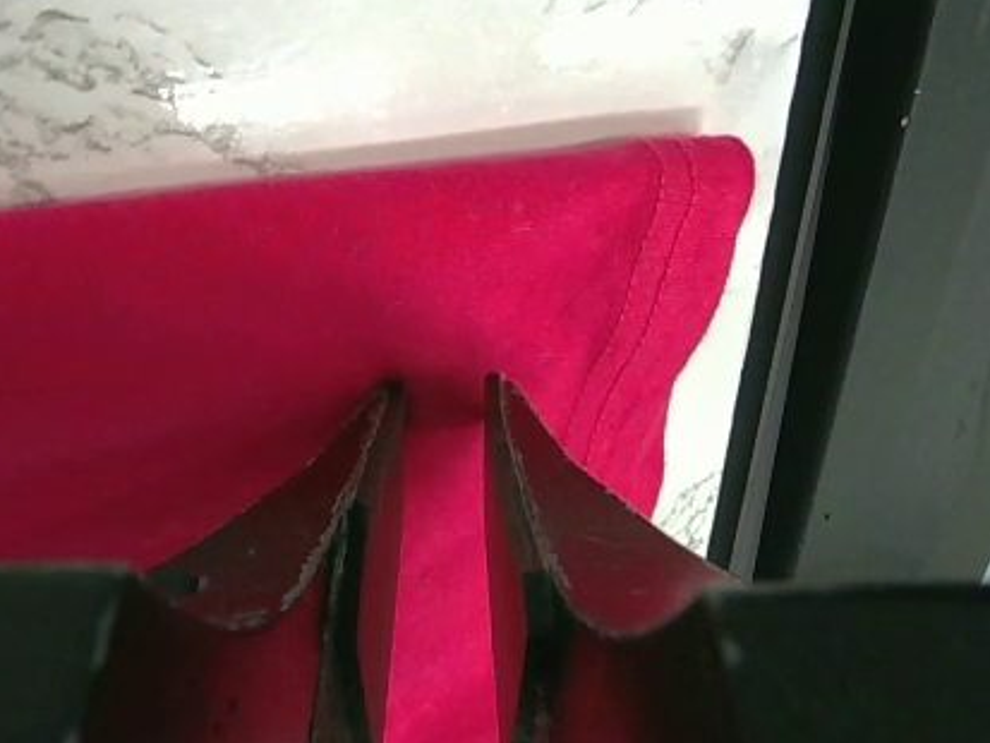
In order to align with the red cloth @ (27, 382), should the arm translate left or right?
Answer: left
